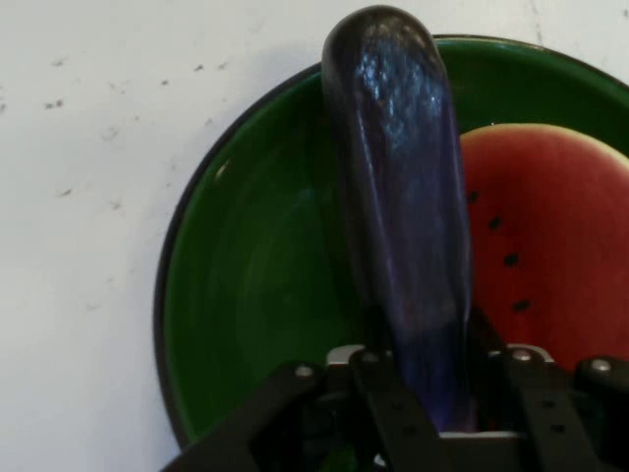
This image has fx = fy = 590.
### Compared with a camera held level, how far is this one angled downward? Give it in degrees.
70 deg

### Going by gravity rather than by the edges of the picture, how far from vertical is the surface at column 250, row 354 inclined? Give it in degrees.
70 deg

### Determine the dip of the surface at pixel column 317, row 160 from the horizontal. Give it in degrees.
36 deg

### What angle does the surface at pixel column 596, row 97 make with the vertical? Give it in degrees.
41 deg

